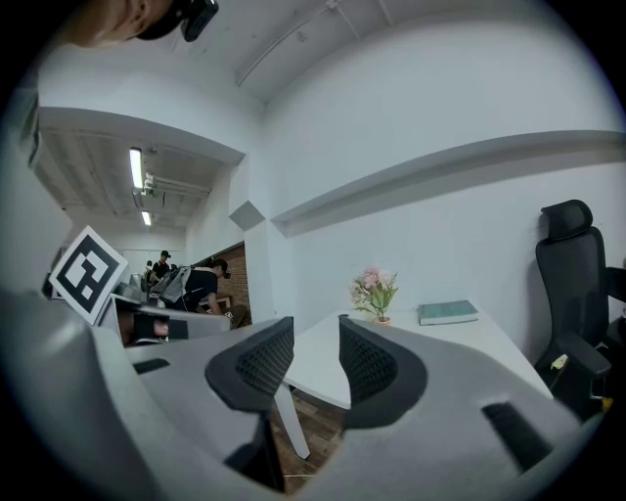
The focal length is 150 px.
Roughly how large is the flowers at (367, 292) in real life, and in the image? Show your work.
Actual size ≈ 13.6 cm
Edges: (351, 288), (392, 299)
Size in pixels = √((392 − 351)² + (299 − 288)²) = 42 px
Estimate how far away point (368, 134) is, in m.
0.667
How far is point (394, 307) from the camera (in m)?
0.717
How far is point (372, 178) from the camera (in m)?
0.711
